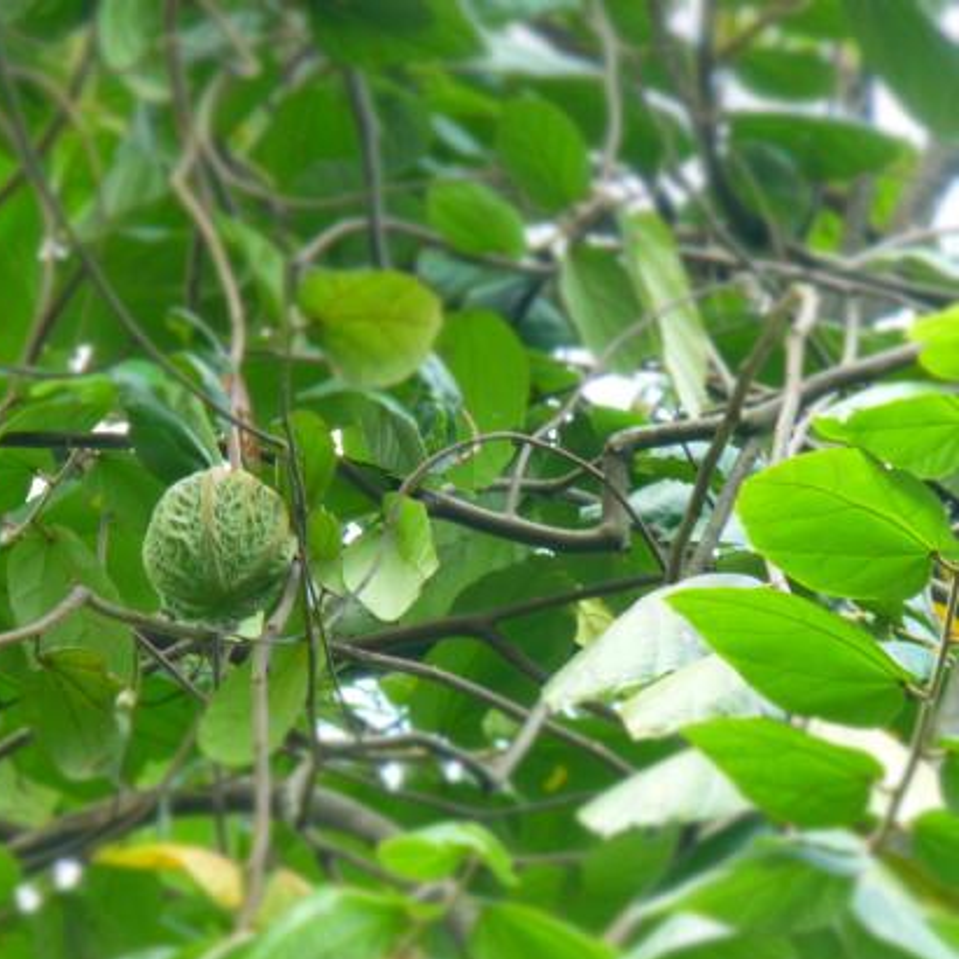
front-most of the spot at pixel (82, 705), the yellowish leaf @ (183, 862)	The yellowish leaf @ (183, 862).
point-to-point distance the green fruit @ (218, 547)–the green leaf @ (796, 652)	1 ft.
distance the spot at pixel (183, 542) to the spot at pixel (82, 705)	1 ft.
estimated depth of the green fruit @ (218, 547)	6 ft.
